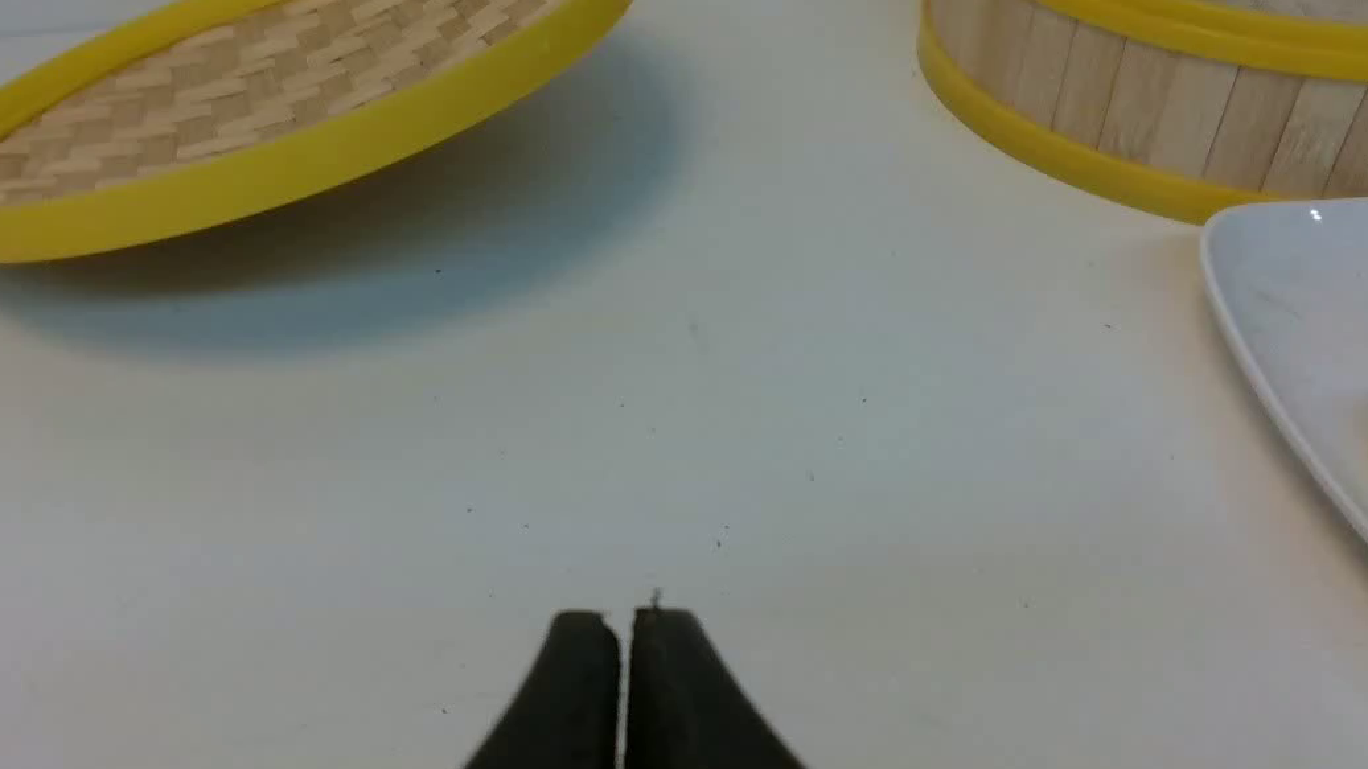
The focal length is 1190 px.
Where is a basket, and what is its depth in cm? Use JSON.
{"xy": [1194, 106], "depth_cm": 37.7}
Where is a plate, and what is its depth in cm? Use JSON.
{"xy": [1323, 291], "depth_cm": 35.0}
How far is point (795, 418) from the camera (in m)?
0.334
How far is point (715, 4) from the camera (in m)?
0.540
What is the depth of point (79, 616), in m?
0.289
